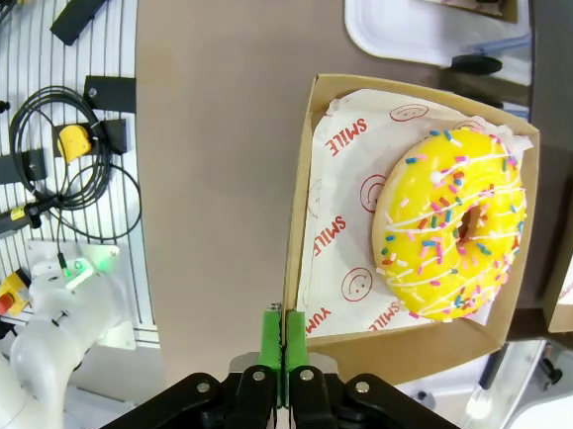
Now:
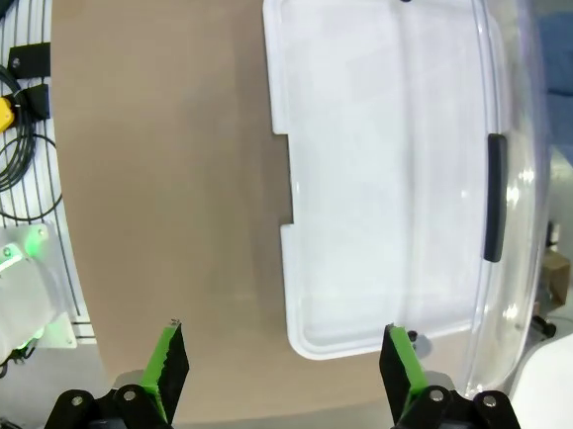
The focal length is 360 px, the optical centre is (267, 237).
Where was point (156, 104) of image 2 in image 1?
[239, 184]
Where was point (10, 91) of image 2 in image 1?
[86, 120]
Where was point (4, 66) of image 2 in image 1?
[79, 94]
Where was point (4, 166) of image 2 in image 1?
[79, 189]
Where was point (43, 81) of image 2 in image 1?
[120, 116]
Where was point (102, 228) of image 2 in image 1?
[180, 279]
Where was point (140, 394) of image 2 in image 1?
on the gripper
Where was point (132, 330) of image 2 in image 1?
[194, 357]
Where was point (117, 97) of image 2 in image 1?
[202, 172]
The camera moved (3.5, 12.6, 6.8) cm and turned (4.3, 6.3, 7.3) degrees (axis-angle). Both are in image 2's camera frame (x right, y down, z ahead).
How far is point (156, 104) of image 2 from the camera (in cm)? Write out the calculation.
In image 1: (239, 184)
Lens distortion: too large to triangulate
Depth ≈ 37.3 cm
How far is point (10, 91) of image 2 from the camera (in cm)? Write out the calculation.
In image 1: (86, 120)
Lens distortion: too large to triangulate
Depth ≈ 45.3 cm
